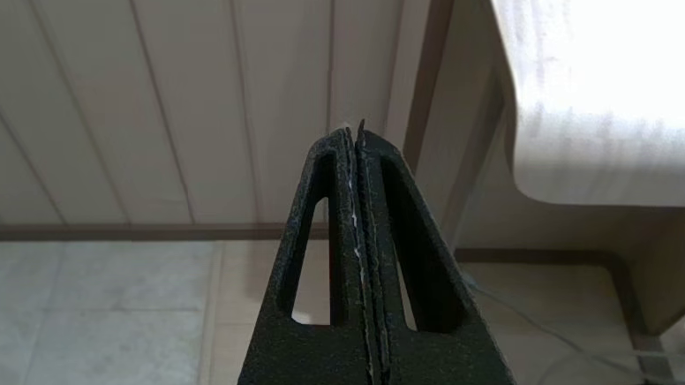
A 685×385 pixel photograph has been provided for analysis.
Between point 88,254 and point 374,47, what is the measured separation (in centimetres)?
63.7

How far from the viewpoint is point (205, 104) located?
78.4 centimetres

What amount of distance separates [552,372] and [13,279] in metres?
0.925

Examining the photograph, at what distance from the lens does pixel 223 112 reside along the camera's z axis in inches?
31.42

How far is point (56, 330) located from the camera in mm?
930

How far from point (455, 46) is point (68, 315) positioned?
784 mm

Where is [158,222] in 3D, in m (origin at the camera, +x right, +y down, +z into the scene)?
(-0.325, 0.052, 1.004)

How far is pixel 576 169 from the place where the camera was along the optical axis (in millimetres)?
319

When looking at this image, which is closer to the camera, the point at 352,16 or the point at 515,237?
the point at 352,16

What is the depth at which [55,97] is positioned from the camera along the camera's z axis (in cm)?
76.4

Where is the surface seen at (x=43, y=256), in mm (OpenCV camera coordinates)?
(-533, 114, 1001)

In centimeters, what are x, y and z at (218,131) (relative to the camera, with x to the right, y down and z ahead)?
(-18.1, -8.9, 82.7)

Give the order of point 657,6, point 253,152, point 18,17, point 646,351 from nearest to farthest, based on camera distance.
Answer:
1. point 657,6
2. point 18,17
3. point 253,152
4. point 646,351

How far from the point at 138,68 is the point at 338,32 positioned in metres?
0.263

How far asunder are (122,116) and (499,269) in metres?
0.693

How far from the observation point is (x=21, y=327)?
3.069 ft

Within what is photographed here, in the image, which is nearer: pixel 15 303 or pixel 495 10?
pixel 495 10

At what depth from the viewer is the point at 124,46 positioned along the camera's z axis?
701 mm

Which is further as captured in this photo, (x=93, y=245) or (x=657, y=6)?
(x=93, y=245)

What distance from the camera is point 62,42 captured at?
69.2 cm

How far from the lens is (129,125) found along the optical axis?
0.811m

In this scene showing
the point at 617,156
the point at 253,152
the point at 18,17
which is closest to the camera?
the point at 617,156

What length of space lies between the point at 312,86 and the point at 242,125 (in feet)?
0.413
